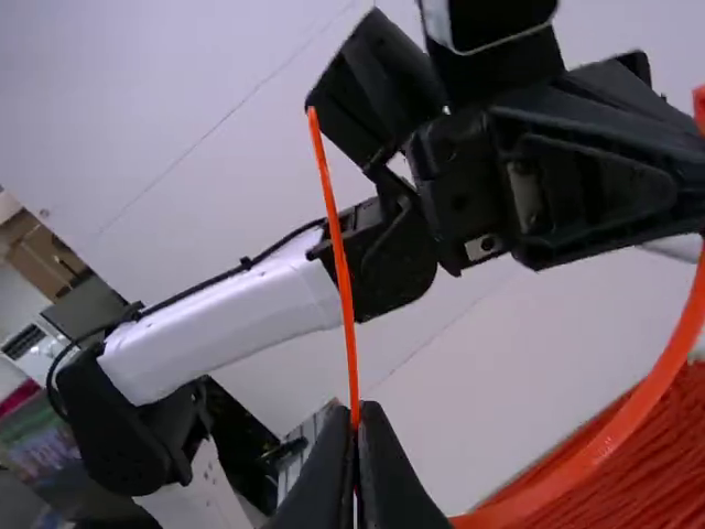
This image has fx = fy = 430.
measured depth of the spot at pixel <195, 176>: 788 mm.
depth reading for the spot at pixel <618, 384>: 555 mm.
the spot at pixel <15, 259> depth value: 2607 mm.
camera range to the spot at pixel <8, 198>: 2575 mm.
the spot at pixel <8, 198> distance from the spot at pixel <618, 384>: 3208 mm.
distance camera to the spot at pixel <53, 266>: 2613 mm.
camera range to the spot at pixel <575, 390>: 591 mm.
